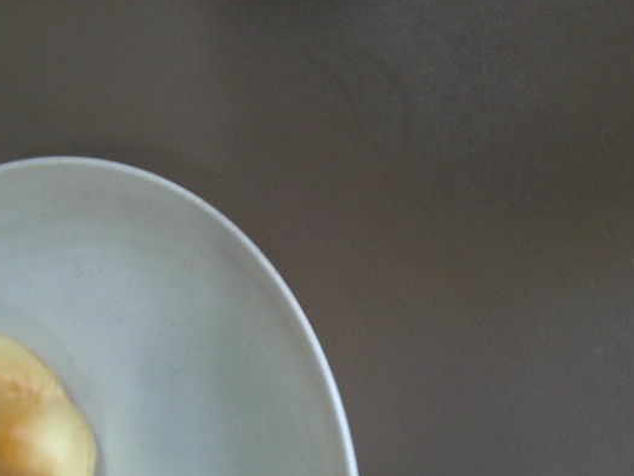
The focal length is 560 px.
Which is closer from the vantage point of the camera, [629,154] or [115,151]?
[629,154]

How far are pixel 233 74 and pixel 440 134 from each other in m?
0.071

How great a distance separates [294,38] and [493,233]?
89 millimetres

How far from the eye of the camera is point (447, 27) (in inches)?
6.90

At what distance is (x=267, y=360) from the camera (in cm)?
16.7

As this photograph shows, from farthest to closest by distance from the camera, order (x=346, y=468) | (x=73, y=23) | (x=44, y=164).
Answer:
1. (x=73, y=23)
2. (x=44, y=164)
3. (x=346, y=468)

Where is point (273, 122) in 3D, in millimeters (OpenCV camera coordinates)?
(-14, -38, 181)

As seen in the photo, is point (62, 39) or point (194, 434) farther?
point (62, 39)

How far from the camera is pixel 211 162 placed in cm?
18.4

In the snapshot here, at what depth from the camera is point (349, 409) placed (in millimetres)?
167

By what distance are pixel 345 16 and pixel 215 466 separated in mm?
147

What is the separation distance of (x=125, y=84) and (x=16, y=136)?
0.045 m

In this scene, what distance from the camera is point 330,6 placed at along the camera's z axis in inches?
7.19

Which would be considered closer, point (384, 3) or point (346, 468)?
point (346, 468)

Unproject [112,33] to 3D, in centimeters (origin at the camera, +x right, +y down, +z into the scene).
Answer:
(-7.3, -7.3, 19.6)

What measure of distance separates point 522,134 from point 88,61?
14.8 centimetres

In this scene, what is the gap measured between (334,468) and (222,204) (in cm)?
8.6

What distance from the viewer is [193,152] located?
0.185 m

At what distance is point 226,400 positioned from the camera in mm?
170

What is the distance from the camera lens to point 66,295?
183 mm

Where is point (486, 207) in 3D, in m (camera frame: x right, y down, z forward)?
(0.050, -0.009, 0.167)

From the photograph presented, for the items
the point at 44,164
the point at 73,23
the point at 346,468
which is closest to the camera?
the point at 346,468

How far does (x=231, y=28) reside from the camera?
18.8 cm
